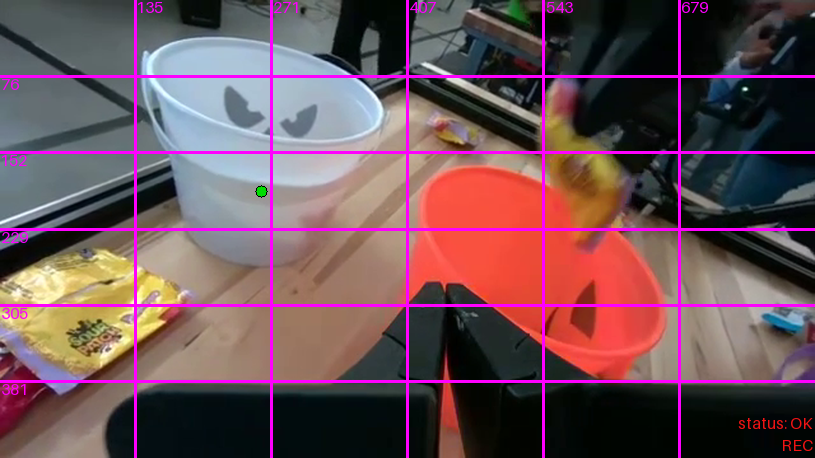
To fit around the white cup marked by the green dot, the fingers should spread 144 millimeters.
